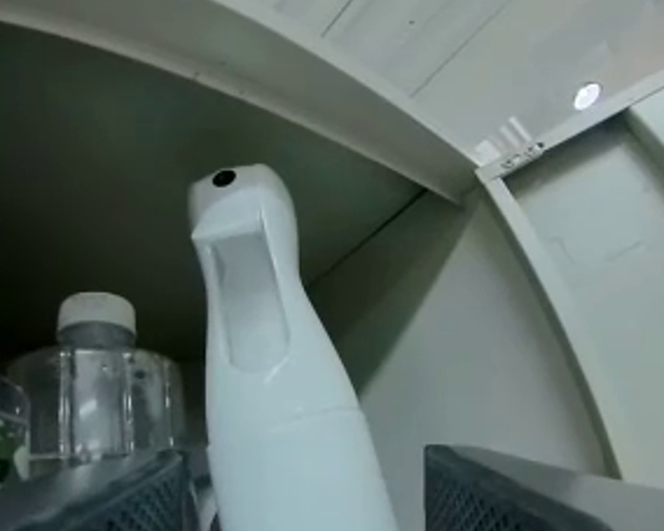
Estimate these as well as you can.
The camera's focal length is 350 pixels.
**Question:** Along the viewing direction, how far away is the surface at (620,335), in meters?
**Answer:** 0.150 m.

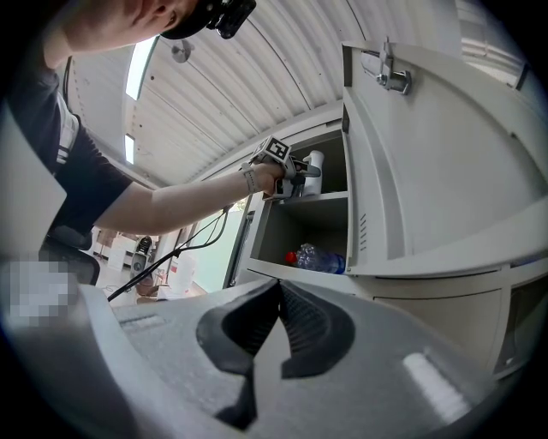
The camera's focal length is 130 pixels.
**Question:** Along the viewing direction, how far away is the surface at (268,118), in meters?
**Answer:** 1.337 m.

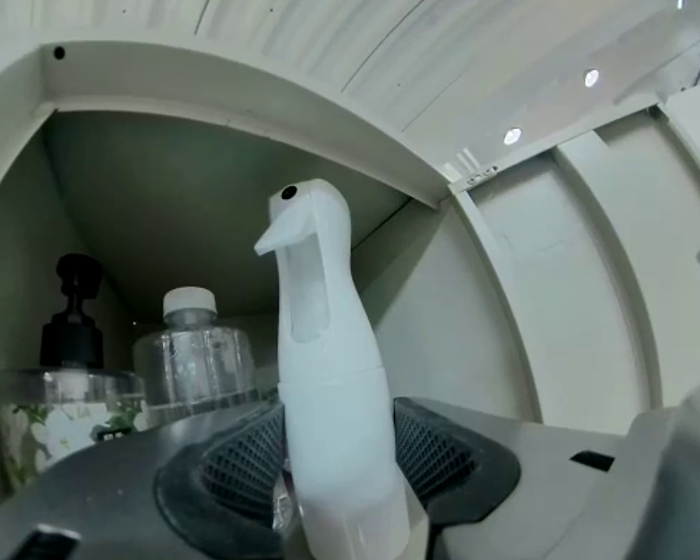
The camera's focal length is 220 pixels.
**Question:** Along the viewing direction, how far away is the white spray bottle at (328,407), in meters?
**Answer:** 0.078 m.

